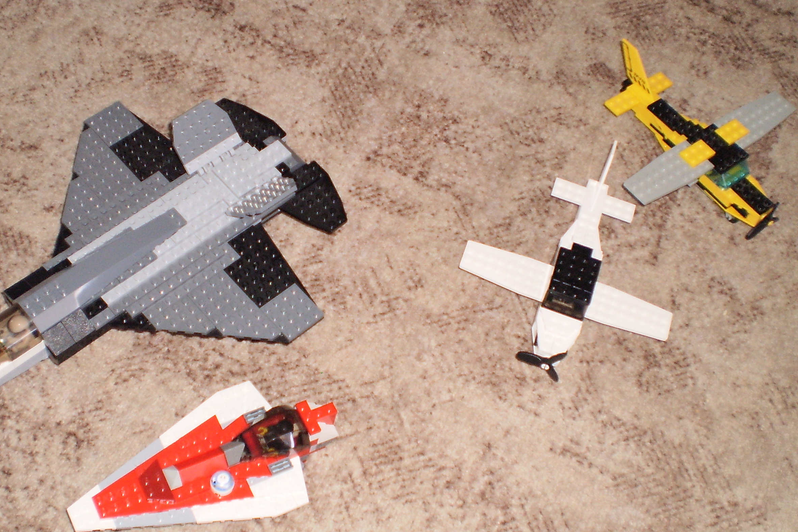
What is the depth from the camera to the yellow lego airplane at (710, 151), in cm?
93.2
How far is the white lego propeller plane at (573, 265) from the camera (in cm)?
86.0
